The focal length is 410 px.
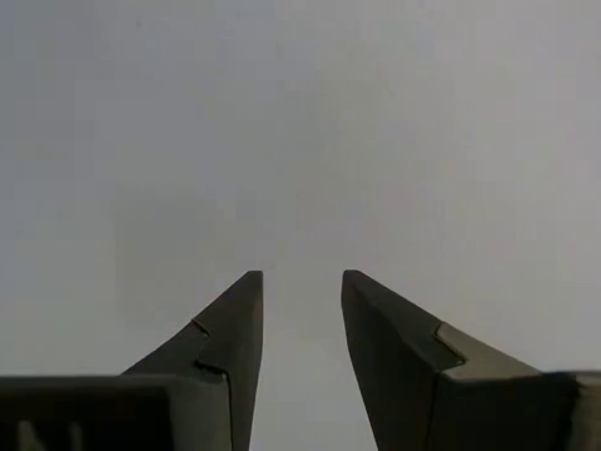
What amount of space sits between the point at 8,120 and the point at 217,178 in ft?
0.290

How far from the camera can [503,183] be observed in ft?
0.666

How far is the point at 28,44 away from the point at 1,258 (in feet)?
0.294

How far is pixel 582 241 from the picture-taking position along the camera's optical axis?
215 millimetres

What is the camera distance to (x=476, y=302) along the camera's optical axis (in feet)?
0.682

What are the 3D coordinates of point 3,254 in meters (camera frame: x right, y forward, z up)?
(-0.127, 0.165, -0.013)

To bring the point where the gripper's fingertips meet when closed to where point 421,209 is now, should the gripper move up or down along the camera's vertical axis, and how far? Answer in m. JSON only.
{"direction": "up", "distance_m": 0.026}

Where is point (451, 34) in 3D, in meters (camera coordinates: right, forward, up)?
(0.069, 0.189, 0.087)

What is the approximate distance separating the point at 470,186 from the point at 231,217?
11.5 cm

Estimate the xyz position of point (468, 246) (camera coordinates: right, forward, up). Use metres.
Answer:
(0.082, 0.203, -0.010)

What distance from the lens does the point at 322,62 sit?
0.591 ft

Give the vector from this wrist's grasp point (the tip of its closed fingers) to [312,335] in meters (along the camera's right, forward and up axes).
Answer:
(0.002, 0.086, -0.034)

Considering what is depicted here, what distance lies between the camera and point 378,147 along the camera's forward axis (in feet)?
0.622

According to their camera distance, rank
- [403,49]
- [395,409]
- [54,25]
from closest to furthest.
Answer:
[395,409] → [54,25] → [403,49]

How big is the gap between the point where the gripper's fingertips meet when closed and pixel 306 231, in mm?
80

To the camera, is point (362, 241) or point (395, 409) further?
point (362, 241)

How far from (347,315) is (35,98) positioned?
0.153 meters

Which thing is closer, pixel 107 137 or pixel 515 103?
pixel 107 137

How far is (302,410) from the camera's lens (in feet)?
0.653

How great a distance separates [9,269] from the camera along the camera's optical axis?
0.166 m

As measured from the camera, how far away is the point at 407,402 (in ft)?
0.236

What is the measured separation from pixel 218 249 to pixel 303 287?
1.71 inches

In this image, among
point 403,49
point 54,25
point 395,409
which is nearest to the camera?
point 395,409

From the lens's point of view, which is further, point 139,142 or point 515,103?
point 515,103

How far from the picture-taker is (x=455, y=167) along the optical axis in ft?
0.647

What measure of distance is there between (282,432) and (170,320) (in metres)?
0.079

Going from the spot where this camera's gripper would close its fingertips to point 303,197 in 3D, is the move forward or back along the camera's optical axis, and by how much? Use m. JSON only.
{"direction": "forward", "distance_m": 0.076}
